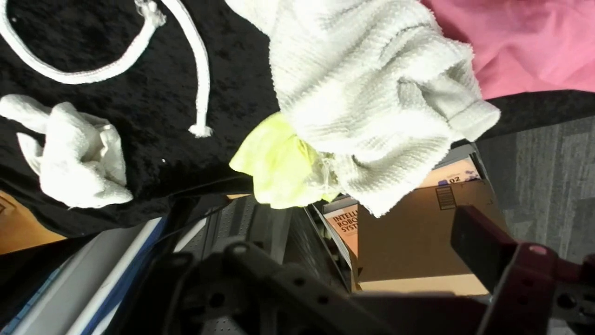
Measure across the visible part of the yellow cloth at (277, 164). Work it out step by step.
True span: about 11.5 cm
Edges: (251, 131), (308, 204)
Span in pixels = sqrt((308 - 251)^2 + (204 - 131)^2) = 93 px
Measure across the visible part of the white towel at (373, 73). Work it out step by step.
True span: about 14.3 cm
Edges: (286, 116), (446, 38)
Span in pixels = sqrt((446 - 286)^2 + (116 - 38)^2) = 178 px
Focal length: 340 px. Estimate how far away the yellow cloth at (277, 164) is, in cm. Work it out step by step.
Depth = focal length * true span / span in pixels = 340 * 11.5 / 93 = 42.0 cm
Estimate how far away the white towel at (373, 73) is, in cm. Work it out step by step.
Depth = focal length * true span / span in pixels = 340 * 14.3 / 178 = 27.3 cm
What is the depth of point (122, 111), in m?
0.448
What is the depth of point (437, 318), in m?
0.087
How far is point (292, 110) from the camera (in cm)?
30.8
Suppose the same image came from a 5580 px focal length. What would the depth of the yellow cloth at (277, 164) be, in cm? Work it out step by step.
Depth = focal length * true span / span in pixels = 5580 * 11.5 / 93 = 690.0 cm
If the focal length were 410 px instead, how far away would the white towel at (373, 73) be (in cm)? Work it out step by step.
Depth = focal length * true span / span in pixels = 410 * 14.3 / 178 = 32.9 cm
